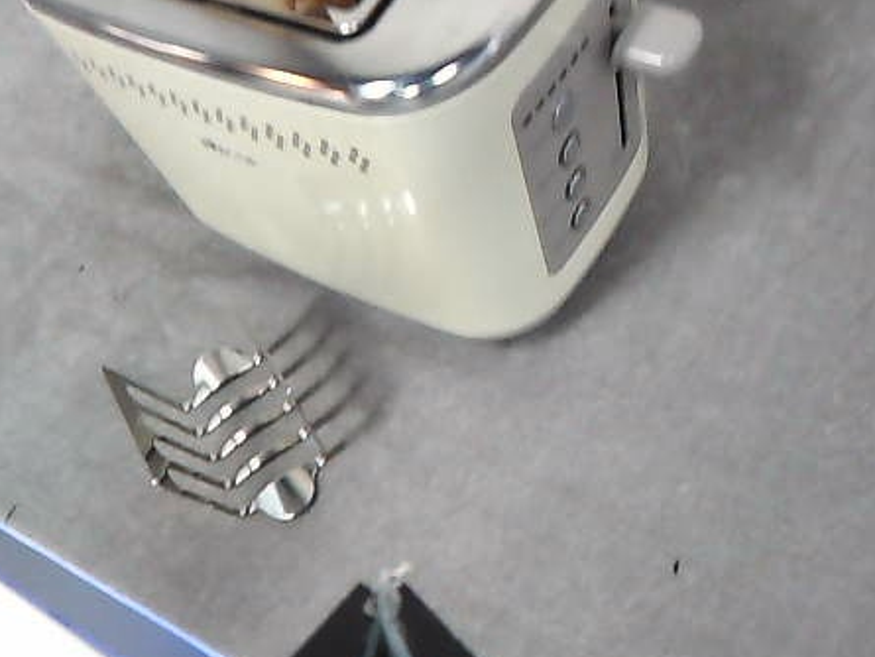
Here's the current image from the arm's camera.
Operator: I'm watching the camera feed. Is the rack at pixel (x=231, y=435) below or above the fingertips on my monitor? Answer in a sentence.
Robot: In the photo, the rack at pixel (x=231, y=435) is above the fingertips.
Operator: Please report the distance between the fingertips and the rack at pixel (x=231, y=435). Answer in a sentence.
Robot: The distance from the fingertips to the rack at pixel (x=231, y=435) is 344 millimetres.
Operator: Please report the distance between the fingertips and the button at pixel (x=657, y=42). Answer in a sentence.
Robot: The distance from the fingertips to the button at pixel (x=657, y=42) is 266 millimetres.
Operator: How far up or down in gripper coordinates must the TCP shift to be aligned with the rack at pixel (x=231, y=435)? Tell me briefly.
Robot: It's 98 millimetres down.
